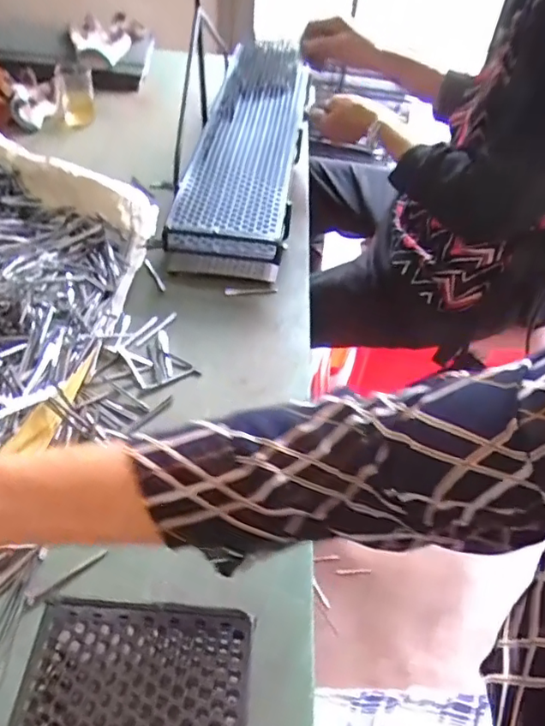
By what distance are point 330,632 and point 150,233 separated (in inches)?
30.60

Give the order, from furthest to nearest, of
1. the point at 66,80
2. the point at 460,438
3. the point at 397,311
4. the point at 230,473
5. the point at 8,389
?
the point at 66,80 > the point at 397,311 > the point at 8,389 > the point at 230,473 > the point at 460,438

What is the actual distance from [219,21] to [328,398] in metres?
2.192

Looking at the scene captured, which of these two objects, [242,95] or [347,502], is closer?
[347,502]

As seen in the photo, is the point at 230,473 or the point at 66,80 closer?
the point at 230,473

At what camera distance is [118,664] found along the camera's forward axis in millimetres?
359

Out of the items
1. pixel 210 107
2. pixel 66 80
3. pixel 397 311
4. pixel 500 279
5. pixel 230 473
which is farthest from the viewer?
pixel 66 80

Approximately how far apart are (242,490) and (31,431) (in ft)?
0.940

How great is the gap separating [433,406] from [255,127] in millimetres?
755

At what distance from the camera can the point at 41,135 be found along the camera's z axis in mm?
1034

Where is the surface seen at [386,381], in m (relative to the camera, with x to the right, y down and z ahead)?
(0.192, 0.031, 0.931)

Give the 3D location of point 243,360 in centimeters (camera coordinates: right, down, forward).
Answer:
(-3.3, -0.3, 64.1)

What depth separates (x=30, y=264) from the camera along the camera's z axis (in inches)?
28.20

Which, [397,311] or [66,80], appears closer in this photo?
[397,311]

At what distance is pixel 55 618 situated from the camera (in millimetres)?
380

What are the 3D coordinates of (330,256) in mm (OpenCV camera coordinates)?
(132, -243, 1262)

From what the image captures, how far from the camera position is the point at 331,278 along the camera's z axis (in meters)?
0.920

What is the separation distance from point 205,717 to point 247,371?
357mm

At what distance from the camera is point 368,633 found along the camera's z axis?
3.367 feet

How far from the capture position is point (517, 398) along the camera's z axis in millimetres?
250

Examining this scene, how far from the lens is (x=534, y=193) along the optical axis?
968 millimetres

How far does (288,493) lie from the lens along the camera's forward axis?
322 mm

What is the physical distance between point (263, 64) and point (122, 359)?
75.7 cm
